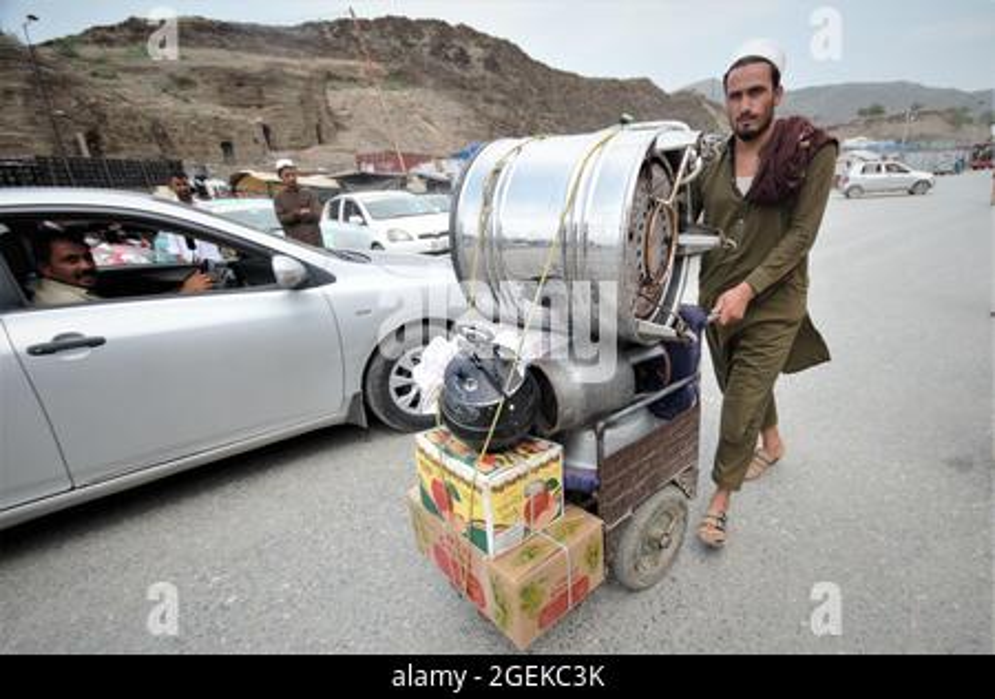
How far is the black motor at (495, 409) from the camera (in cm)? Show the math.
Endpoints: (494, 350), (493, 453)
True size ≈ 30.8 cm
Apparent size = √((494 - 493)² + (453 - 350)²) = 103 px
Focal length ≈ 490 px
Distance from the camera = focal length × true size / apparent size = 490 × 30.8 / 103 = 146.5 cm
